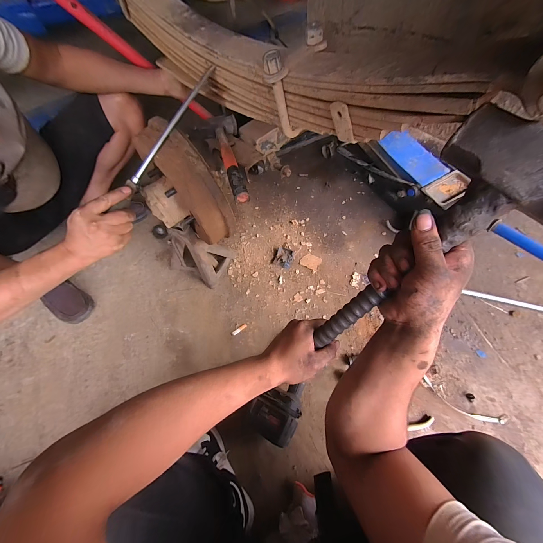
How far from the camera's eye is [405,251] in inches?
9.35

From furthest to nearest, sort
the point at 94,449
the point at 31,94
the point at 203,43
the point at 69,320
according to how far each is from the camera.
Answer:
the point at 31,94, the point at 69,320, the point at 203,43, the point at 94,449

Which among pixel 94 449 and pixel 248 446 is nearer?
pixel 94 449

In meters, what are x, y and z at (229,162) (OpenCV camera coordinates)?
(-0.091, -0.236, 0.521)

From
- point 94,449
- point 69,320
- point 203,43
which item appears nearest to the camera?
point 94,449

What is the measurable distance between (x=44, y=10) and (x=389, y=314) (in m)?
1.278

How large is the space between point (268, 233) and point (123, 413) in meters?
0.750

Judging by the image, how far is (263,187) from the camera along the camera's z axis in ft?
3.318

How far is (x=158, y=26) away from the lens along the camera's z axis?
0.554m

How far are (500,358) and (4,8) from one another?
1.730m

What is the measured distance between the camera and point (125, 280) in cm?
84.4

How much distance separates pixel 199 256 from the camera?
2.427ft

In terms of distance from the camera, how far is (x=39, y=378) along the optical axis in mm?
706

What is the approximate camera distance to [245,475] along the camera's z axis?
59.2cm

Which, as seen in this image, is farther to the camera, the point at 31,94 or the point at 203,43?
the point at 31,94

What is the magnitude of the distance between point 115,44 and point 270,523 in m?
1.217

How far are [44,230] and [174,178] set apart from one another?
58.6 cm

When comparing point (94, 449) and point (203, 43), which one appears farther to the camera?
point (203, 43)

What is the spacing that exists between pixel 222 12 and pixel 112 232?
0.633m

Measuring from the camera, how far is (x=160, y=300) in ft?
2.655

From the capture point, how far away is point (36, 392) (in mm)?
687

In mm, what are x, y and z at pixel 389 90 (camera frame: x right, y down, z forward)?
(115, -177, 234)

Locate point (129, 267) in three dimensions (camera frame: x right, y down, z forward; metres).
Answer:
(-0.511, -0.013, 0.861)
